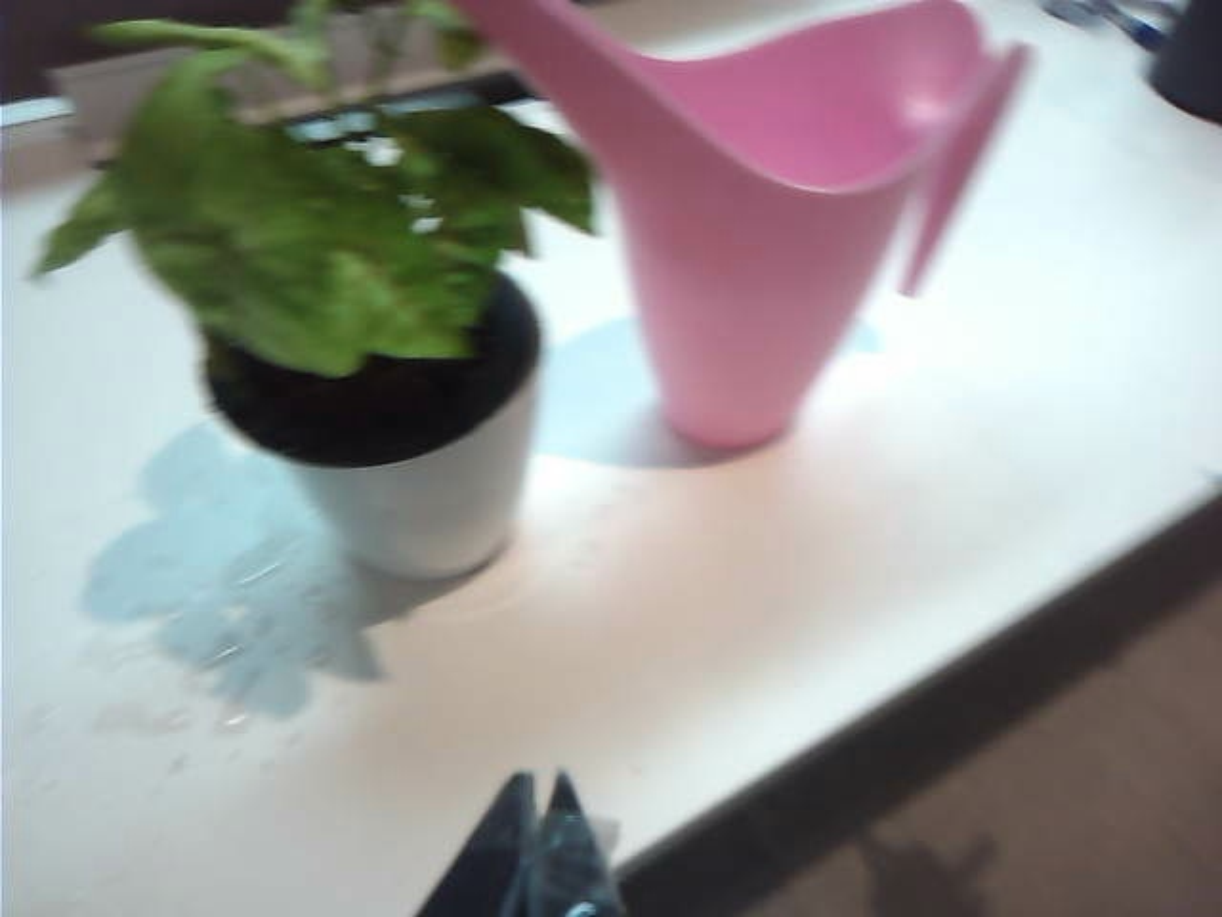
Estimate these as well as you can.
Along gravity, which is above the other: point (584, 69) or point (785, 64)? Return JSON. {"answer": "point (584, 69)"}
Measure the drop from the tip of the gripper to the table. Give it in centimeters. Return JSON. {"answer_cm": 28.0}
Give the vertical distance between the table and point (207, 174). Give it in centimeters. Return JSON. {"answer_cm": 23.7}
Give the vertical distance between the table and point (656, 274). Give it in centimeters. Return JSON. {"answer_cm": 13.6}
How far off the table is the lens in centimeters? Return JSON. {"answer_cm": 37.8}
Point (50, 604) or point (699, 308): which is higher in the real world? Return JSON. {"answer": "point (699, 308)"}
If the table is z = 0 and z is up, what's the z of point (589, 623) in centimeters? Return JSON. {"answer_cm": 0.0}
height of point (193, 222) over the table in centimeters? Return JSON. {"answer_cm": 22.9}
